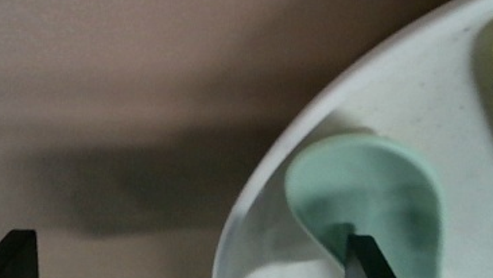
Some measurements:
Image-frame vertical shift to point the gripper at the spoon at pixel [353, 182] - Up
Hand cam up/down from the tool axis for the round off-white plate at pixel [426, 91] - Up
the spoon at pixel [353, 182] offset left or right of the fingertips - Right: 4.4 cm
